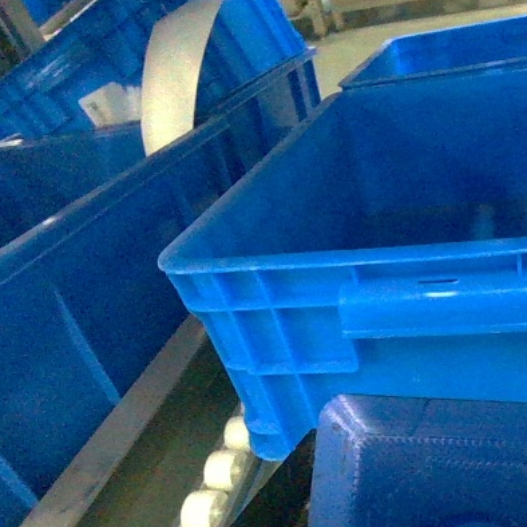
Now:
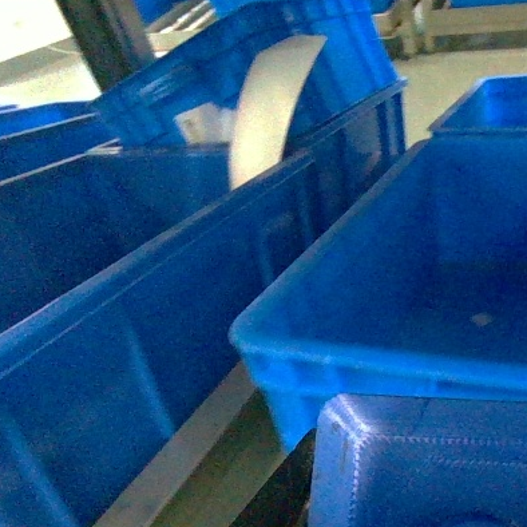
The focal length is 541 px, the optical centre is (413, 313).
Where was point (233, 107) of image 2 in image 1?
[137, 83]
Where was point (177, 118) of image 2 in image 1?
[80, 102]
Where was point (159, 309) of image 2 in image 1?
[87, 273]
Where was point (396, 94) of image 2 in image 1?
[307, 62]
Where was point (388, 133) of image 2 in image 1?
[304, 102]
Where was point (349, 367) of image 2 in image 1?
[274, 269]
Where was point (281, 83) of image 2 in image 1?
[183, 47]
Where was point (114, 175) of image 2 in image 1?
[19, 166]
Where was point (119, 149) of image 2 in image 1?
[21, 141]
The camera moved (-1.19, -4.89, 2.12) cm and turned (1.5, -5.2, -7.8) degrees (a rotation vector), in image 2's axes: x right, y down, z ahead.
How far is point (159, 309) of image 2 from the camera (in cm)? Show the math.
Same point in image 1: (87, 273)
Lens distortion: small
Corrected for the turn = (87, 273) rotated by (-1.5, 5.2, 7.8) degrees = (158, 250)
Disparity in y = 250 - 309 = -59 px
Pixels from centre = 250 - 313 = -63 px
Depth = (focal length * move down - pixels from centre * move ahead) / disparity = (541 * (-4.89) - (-63) * 2.12) / (-59) = (-2645.49 - (-133.56)) / (-59) = -2511.93 / (-59) = 42.6 cm
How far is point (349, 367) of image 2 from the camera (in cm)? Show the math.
Same point in image 1: (274, 269)
Lens distortion: small
Corrected for the turn = (274, 269) rotated by (-1.5, 5.2, 7.8) degrees = (331, 269)
Disparity in y = 269 - 367 = -98 px
Pixels from centre = 269 - 313 = -44 px
Depth = (focal length * move down - pixels from centre * move ahead) / disparity = (541 * (-4.89) - (-44) * 2.12) / (-98) = (-2645.49 - (-93.28)) / (-98) = -2552.21 / (-98) = 26.0 cm
